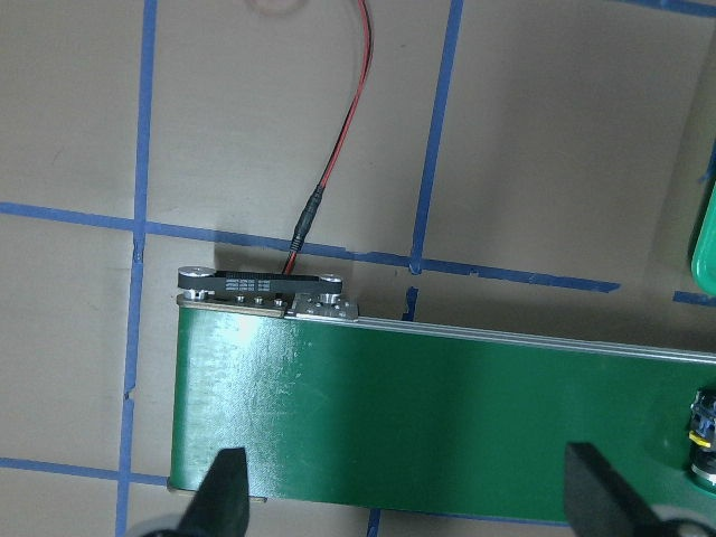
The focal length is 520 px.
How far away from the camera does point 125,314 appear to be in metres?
0.458

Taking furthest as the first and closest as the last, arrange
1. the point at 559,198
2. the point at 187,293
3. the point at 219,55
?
the point at 559,198 → the point at 219,55 → the point at 187,293

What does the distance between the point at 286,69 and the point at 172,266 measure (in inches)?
7.58

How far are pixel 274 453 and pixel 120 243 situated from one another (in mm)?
221

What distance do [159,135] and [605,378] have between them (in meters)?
0.408

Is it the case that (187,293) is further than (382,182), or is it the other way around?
(382,182)

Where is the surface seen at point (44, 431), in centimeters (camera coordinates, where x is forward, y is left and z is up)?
(47.7, 29.2, -14.8)

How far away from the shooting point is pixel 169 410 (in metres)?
0.476

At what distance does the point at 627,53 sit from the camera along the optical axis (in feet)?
1.398

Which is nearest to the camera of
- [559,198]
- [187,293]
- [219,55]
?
[187,293]

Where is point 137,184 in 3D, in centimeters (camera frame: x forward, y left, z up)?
(43.6, 18.8, 7.3)

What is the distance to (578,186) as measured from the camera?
44.7 centimetres

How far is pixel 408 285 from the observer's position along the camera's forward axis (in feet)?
1.506

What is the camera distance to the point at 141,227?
443mm

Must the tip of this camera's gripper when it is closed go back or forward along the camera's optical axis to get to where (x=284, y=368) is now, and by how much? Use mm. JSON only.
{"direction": "forward", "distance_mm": 236}

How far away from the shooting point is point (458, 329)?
1.339 feet

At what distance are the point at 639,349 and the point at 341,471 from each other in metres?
0.255

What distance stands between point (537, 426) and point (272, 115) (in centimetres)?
32.9

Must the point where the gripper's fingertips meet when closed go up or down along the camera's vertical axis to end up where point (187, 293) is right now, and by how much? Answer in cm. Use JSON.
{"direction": "up", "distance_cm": 4.0}

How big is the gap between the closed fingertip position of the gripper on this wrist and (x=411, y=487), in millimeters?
282

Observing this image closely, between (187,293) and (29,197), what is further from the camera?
(29,197)

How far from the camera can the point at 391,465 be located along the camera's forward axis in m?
0.413

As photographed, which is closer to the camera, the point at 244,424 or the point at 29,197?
the point at 244,424

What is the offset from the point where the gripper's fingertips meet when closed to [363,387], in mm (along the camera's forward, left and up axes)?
(240, 11, -33)

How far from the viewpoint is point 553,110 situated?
434 millimetres

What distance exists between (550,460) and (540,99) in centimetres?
29.5

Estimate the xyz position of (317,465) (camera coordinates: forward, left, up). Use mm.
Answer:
(412, 35, -155)
